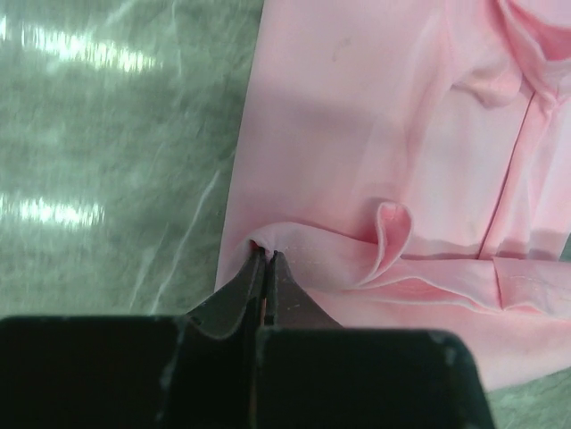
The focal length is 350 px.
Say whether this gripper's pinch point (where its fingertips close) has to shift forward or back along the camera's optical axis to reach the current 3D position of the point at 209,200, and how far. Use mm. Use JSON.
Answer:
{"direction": "forward", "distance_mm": 24}

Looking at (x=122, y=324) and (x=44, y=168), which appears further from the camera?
(x=44, y=168)

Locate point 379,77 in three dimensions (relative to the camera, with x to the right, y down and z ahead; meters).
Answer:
(0.049, -0.072, 0.179)

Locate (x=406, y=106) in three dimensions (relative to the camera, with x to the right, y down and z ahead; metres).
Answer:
(0.066, -0.060, 0.189)

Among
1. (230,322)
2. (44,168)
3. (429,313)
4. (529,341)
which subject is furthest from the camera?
(529,341)

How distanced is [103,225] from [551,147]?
0.28 metres

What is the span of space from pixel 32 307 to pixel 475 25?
0.27 metres

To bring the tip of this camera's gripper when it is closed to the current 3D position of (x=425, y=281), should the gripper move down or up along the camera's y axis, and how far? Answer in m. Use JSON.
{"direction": "down", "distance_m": 0.024}

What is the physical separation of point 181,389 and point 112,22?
150 mm

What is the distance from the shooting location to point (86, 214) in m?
0.16

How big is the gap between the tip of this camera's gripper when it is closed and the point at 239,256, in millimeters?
35

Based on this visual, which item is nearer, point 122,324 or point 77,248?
point 122,324

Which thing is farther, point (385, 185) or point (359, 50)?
point (385, 185)

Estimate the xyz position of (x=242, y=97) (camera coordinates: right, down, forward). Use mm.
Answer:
(-20, -55, 163)

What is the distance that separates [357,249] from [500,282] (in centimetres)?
11.3

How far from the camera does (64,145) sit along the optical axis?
146 millimetres

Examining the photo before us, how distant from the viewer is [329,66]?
0.17 m

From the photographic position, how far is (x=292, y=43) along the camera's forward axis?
0.16m

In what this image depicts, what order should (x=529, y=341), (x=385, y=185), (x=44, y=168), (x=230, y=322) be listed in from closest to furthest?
(x=230, y=322) → (x=44, y=168) → (x=385, y=185) → (x=529, y=341)

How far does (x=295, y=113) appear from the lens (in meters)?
0.17

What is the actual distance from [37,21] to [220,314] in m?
0.13

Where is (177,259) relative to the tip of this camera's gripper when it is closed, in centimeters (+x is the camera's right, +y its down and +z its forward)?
(-4.8, 0.4, 2.8)

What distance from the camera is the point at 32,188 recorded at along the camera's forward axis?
0.15 m

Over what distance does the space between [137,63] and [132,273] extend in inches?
3.83

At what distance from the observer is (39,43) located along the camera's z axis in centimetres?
13.3

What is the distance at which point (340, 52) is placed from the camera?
0.17m

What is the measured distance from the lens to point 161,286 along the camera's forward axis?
0.18 m
